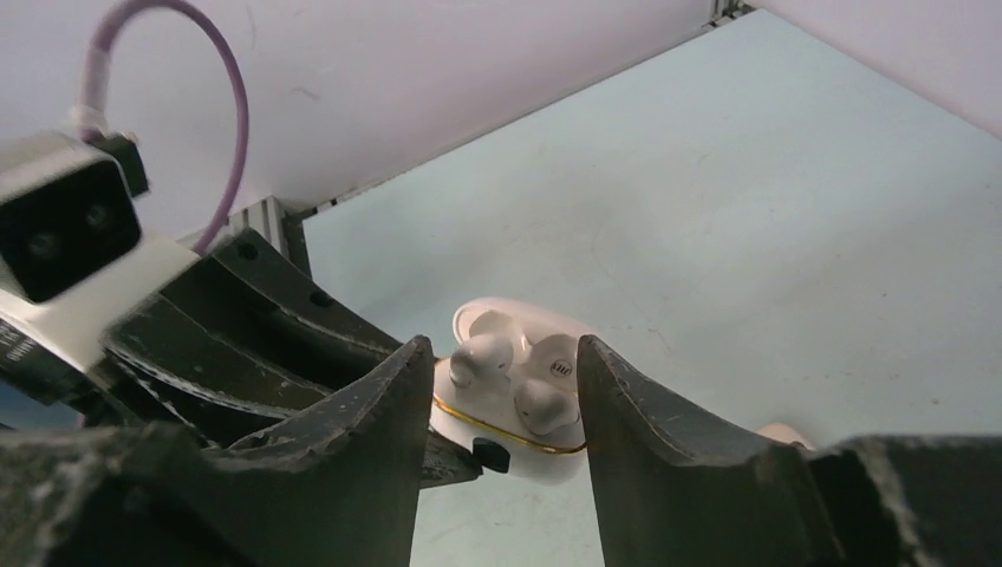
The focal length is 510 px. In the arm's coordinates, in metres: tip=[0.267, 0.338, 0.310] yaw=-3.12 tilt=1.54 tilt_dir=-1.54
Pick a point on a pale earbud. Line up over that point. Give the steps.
Pale earbud: at (544, 404)
Spot straight below the gripper: (506, 353)
Gap right in the picture ~ 0.011 m
Gap up in the picture ~ -0.016 m
Picture right, in the arm's axes = (cos(yaw), sin(yaw)) = (cos(-3.12), sin(-3.12)) = (-1.000, -0.022)
Picture up, in the arm's axes = (-sin(yaw), cos(yaw)) = (0.022, -1.000)
Move = gap right * picture right + gap up * picture up = 0.011 * (-1.000, -0.022) + (-0.016) * (0.022, -1.000) = (-0.011, 0.016) m
Target = tip + move = (0.267, 0.338) + (-0.011, 0.016) = (0.256, 0.354) m
Length of the move = sqrt((-0.011)**2 + 0.016**2) = 0.019 m
Already lined up (within 0.02 m)? 0.019 < 0.02, so yes
